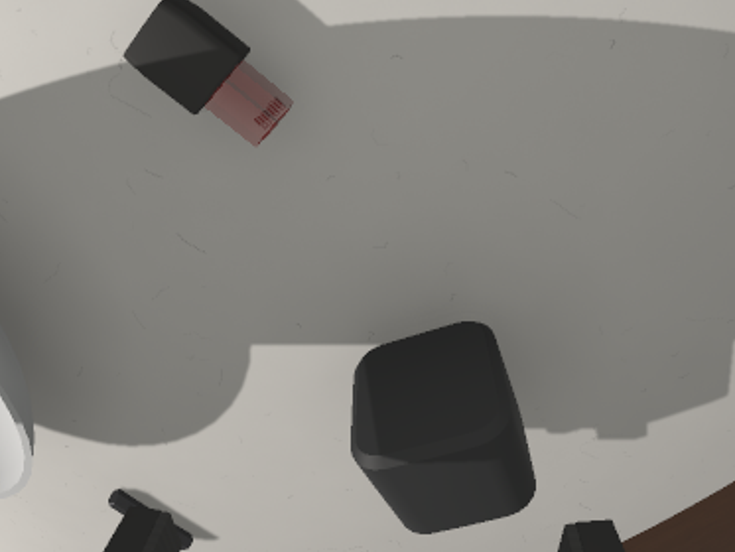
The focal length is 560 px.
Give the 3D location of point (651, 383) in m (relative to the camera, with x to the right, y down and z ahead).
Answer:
(0.097, 0.036, 0.171)

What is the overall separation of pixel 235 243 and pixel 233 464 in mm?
99

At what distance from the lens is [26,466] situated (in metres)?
0.148

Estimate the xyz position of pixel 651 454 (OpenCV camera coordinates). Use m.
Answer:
(0.114, 0.071, 0.195)

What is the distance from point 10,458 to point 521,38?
20.7 centimetres

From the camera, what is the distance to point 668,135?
4.79 inches

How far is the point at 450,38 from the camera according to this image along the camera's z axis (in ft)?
0.370

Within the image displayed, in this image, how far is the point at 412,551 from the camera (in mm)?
238

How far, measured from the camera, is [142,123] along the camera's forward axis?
125mm

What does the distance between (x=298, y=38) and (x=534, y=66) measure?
0.052 metres

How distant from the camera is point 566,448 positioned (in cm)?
19.1

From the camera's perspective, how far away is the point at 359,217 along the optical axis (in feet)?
0.457

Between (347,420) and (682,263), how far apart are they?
0.119 metres

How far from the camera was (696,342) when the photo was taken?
0.160 metres
